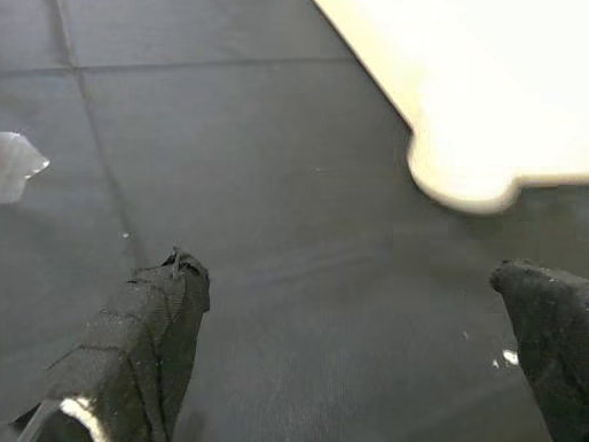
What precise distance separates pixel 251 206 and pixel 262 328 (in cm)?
6.6

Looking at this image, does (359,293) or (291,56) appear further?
(291,56)

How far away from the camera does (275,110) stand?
285 millimetres

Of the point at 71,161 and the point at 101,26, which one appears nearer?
the point at 71,161

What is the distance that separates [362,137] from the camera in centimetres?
27.5

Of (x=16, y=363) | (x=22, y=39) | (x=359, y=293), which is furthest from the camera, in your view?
(x=22, y=39)

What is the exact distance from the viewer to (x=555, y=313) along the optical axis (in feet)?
0.263

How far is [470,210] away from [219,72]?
186mm

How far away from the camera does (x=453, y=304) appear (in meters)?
0.191

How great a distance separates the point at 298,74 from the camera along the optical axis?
1.075ft

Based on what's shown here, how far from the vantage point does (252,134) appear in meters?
0.261

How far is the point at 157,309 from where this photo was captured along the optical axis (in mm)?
78

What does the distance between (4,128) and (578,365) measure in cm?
25.4

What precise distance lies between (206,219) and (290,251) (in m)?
0.039

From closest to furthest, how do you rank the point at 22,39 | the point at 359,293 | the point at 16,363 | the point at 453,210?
the point at 16,363 → the point at 359,293 → the point at 453,210 → the point at 22,39

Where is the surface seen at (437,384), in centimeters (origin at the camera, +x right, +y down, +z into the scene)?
(5.1, 5.9, 16.4)

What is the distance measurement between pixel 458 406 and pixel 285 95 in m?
0.213

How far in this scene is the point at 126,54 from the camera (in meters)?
0.311

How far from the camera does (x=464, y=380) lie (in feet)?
0.546

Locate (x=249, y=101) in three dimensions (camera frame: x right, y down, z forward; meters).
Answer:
(-0.028, -0.074, 0.289)

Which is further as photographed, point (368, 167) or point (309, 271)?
point (368, 167)

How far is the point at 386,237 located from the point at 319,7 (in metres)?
0.310

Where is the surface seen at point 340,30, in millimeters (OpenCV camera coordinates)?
(40, -162, 392)
